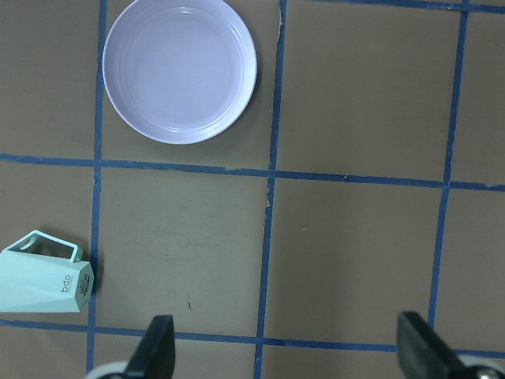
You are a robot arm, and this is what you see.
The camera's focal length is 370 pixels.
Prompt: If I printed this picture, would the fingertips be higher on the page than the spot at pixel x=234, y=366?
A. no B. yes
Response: B.

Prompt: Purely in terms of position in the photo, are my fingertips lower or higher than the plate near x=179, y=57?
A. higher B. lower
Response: B.

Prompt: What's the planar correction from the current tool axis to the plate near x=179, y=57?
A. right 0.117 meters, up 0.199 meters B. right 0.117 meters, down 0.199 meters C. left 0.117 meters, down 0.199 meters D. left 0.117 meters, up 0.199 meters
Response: D.

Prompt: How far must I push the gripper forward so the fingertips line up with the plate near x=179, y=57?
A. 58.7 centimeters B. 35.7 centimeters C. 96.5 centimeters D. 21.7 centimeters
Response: B.

